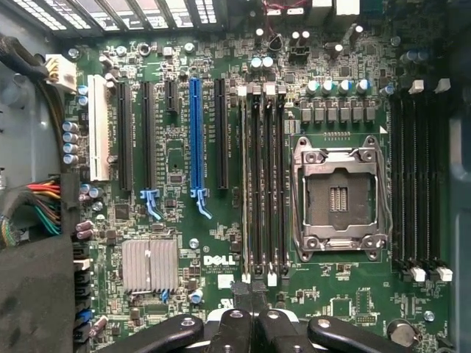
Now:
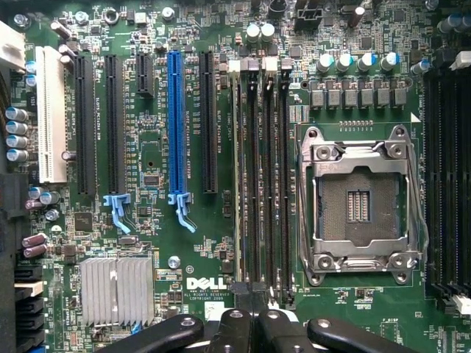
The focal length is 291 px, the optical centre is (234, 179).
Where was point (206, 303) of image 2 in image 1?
[219, 276]
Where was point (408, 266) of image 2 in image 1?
[377, 246]
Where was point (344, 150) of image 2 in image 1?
[327, 155]
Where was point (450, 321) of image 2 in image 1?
[411, 289]
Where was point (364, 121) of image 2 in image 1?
[343, 132]
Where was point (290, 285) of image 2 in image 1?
[285, 261]
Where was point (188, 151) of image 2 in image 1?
[205, 156]
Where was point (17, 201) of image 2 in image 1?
[72, 195]
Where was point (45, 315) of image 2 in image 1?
[92, 285]
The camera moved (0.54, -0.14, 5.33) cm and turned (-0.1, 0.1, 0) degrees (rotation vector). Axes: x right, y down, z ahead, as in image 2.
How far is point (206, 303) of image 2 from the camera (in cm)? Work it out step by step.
Match in image 1: (219, 276)
Lens distortion: small
With the camera's turn undone = (219, 276) rotated by (0.1, -0.1, 0) degrees = (218, 275)
Shift in y = 275 - 303 = -28 px
Pixels from centre = 275 - 179 = 96 px
Depth = (focal length · move down - pixels from centre · move ahead) / shift = (291 · (-0.14) - 96 · 5.33) / (-28) = (-40.74 - 511.68) / (-28) = -552.42 / (-28) = 19.7 cm
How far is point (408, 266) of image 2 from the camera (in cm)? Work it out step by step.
Match in image 1: (377, 246)
Lens distortion: small
With the camera's turn undone = (377, 246) rotated by (0.1, -0.1, 0) degrees = (376, 245)
Shift in x = 376 - 408 = -32 px
Pixels from centre = 376 - 234 = 142 px
Depth = (focal length · move right - pixels from centre · move ahead) / shift = (291 · 0.54 - 142 · 5.33) / (-32) = (157.14 - 756.86) / (-32) = -599.72 / (-32) = 18.7 cm
